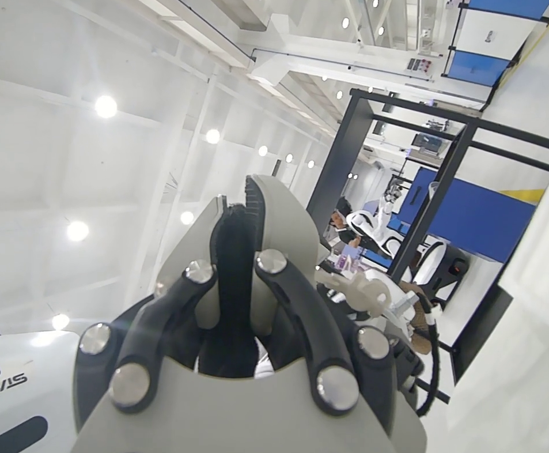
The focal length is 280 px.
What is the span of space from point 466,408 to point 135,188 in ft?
12.148

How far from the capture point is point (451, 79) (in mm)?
3836

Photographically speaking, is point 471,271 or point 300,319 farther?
point 471,271

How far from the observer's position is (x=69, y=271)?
123.26 inches

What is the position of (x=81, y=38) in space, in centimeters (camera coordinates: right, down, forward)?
(-181.7, -175.7, 220.0)

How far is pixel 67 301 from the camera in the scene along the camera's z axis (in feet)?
10.529

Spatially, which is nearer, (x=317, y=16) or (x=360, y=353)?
(x=360, y=353)

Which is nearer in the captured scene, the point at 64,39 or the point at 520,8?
the point at 64,39

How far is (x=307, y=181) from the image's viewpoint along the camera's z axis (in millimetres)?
6220

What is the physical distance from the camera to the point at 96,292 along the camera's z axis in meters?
3.498

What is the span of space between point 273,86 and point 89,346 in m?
4.305

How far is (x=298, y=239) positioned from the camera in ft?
0.342

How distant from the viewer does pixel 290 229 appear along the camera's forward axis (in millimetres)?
104

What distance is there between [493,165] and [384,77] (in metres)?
1.772

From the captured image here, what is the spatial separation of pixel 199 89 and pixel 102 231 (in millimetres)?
2222

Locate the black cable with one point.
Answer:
(231, 242)

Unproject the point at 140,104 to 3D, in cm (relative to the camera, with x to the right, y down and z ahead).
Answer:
(-156.9, -138.8, 291.6)

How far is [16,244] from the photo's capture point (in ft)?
8.203
